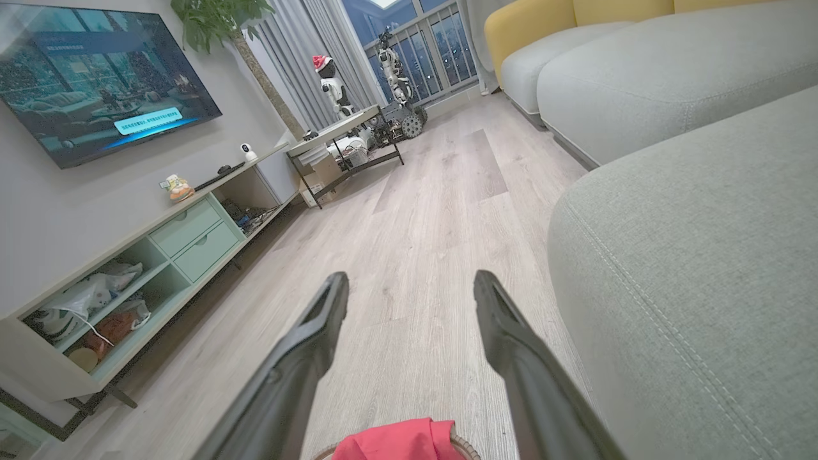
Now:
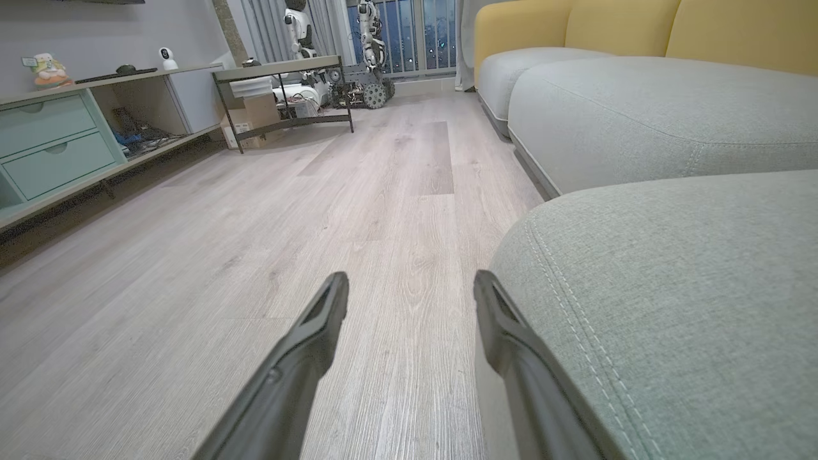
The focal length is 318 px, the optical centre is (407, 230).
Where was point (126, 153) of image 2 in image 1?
[243, 232]
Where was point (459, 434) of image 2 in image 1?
[560, 359]
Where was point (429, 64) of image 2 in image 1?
[452, 80]
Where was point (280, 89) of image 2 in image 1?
[334, 147]
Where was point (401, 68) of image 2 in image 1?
[426, 92]
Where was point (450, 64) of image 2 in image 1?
[470, 72]
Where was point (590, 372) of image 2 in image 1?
[594, 254]
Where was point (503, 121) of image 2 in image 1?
[536, 114]
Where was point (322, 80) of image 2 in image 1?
[363, 128]
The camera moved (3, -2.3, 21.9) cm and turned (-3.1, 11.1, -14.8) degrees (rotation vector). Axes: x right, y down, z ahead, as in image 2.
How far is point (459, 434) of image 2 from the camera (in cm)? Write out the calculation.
Same point in image 1: (560, 359)
Lens distortion: small
Without the rotation = (560, 359) rotated by (3.1, -11.1, 14.8) degrees = (456, 357)
Parallax in y = 357 − 434 = -77 px
Pixels from centre = 357 − 230 = 127 px
Depth = (focal length × move down − pixels from centre × move ahead) ÷ parallax = (318 × (-2.3) − 127 × 21.9) ÷ (-77) = (-731.4 − 2781.3) ÷ (-77) = -3512.7 ÷ (-77) = 45.6 cm
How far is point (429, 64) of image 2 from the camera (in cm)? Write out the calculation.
Same point in image 1: (452, 80)
Lens distortion: small
Without the rotation = (452, 80) rotated by (3.1, -11.1, 14.8) degrees = (430, 71)
Parallax in y = 71 − 64 = 7 px, too small to triangulate
Depth ≈ 347.2 cm
